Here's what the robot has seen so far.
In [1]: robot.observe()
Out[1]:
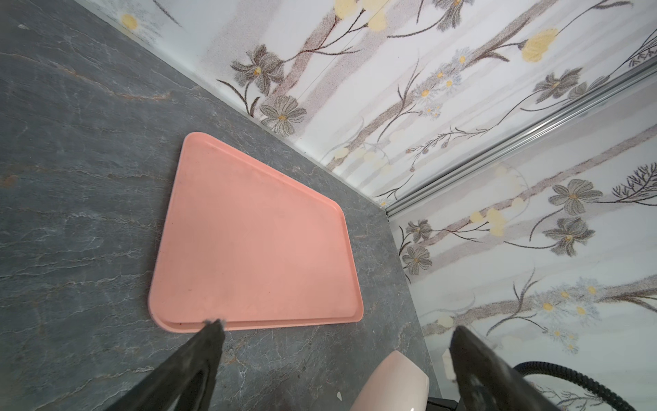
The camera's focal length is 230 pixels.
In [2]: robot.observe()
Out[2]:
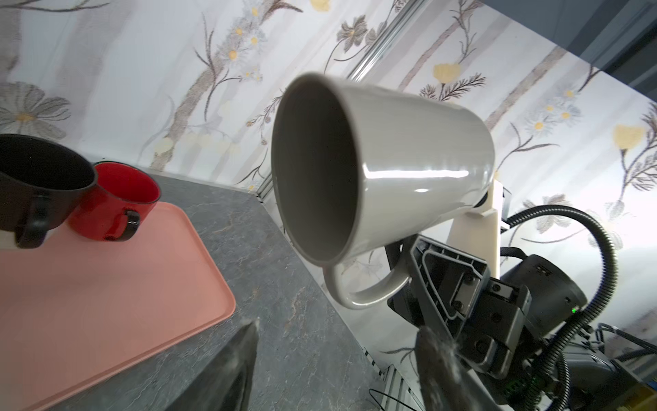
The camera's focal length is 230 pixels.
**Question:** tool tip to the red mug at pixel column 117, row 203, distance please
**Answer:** 38.1 cm

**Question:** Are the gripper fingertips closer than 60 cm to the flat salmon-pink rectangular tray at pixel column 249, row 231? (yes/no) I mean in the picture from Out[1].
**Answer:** yes

